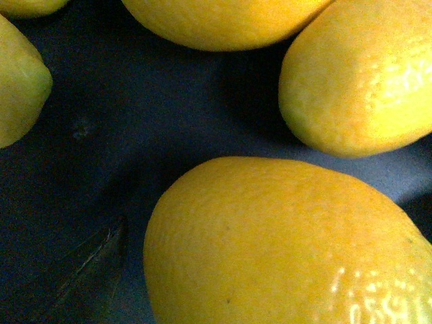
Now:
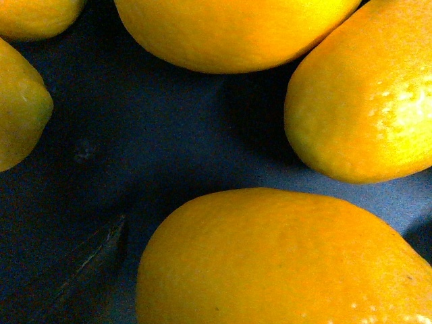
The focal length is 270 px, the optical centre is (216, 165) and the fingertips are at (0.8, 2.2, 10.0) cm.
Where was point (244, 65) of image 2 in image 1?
[239, 41]
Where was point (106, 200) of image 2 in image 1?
[107, 176]
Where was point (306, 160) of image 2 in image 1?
[299, 134]
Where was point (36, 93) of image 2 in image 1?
[35, 68]
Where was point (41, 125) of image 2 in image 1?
[41, 100]
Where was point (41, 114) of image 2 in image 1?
[41, 89]
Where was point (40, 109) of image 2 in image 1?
[40, 84]
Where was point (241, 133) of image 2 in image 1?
[237, 110]
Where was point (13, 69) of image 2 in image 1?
[12, 44]
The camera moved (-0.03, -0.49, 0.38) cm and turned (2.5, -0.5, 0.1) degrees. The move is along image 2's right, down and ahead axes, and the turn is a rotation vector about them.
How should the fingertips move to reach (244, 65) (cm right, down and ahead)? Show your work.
In image 1: (239, 41)
Lens distortion: small
Corrected for the turn = (239, 41) rotated by (-2.5, 0.5, -0.1) degrees = (241, 55)
Parallax in y = 55 − 65 = -10 px
Pixels from centre = 55 − 165 = -110 px
Depth = (focal length × move down − pixels from centre × move ahead) ÷ parallax = (270 × (-0.49) − (-110) × 0.38) ÷ (-10) = (-132.3 − (-41.8)) ÷ (-10) = -90.5 ÷ (-10) = 9.1 cm
Right of the camera = (x − centre x) × depth ÷ focal length = (244 − 216) × 9.1 ÷ 270 = 0.9 cm
Down from the camera = (y − centre y) × depth ÷ focal length = (65 − 165) × 9.1 ÷ 270 = -3.4 cm
Offset = (right, down, depth) − fingertips = (0.9, -3.4, 9.1) − (0.8, 2.2, 10.0) = (0.1, -5.6, -0.9) cm
Between the fingers? no
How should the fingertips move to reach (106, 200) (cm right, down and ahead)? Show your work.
In image 1: (107, 176)
Lens distortion: small
Corrected for the turn = (107, 176) rotated by (-2.5, 0.5, -0.1) degrees = (109, 188)
Parallax in y = 188 − 200 = -12 px
Pixels from centre = 188 − 165 = 23 px
Depth = (focal length × move down − pixels from centre × move ahead) ÷ parallax = (270 × (-0.49) − 23 × 0.38) ÷ (-12) = (-132.3 − 8.74) ÷ (-12) = -141.04 ÷ (-12) = 11.8 cm
Right of the camera = (x − centre x) × depth ÷ focal length = (106 − 216) × 11.8 ÷ 270 = -4.8 cm
Down from the camera = (y − centre y) × depth ÷ focal length = (200 − 165) × 11.8 ÷ 270 = 1.5 cm
Offset = (right, down, depth) − fingertips = (-4.8, 1.5, 11.8) − (0.8, 2.2, 10.0) = (-5.6, -0.7, 1.8) cm
Between the fingers? no
